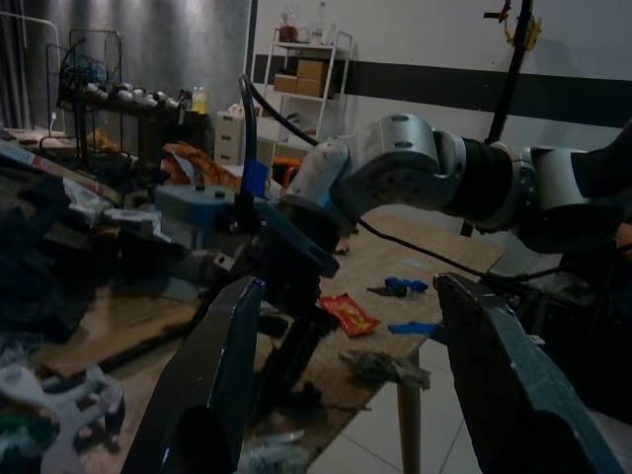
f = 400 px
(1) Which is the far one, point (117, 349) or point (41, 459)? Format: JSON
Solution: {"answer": "point (117, 349)"}
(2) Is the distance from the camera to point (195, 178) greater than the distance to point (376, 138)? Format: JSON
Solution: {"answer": true}
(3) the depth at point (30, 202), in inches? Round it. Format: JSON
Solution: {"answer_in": 14}
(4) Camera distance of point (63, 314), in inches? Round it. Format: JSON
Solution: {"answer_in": 13}
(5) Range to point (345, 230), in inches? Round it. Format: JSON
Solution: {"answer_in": 12}
